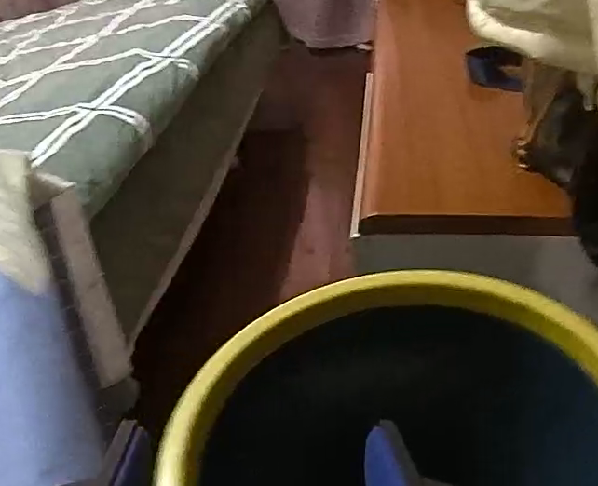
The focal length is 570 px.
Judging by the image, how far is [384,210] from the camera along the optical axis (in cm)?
61.1

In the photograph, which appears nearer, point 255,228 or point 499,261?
point 499,261

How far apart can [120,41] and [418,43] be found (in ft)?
2.51

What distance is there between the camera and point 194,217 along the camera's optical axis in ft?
4.18

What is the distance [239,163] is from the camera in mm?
2044

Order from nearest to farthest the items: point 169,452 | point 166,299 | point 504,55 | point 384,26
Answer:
point 169,452 → point 504,55 → point 384,26 → point 166,299

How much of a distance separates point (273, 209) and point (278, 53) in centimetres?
67.1

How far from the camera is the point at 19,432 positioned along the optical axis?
204mm

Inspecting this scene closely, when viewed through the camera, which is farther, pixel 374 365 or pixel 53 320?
pixel 374 365

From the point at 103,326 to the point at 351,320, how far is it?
1.059ft

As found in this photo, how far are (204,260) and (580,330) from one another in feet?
4.61

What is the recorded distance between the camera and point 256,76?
1777 mm

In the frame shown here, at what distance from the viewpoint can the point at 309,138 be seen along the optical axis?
2162mm

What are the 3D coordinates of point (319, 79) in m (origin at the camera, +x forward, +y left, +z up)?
(2.615, -0.105, 0.768)

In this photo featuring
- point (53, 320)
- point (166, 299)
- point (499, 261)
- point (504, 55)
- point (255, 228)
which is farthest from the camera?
point (255, 228)

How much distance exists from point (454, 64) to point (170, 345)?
908mm

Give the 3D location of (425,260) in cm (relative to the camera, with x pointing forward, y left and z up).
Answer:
(61.1, -13.7, -1.7)

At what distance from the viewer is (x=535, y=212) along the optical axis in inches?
22.59

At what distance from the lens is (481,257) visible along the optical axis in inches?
23.60

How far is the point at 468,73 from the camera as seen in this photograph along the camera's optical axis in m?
0.89

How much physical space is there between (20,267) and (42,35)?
174.4cm

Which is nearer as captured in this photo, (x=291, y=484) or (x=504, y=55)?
(x=291, y=484)

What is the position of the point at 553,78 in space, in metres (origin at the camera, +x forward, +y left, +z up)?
(0.567, -0.280, 0.184)
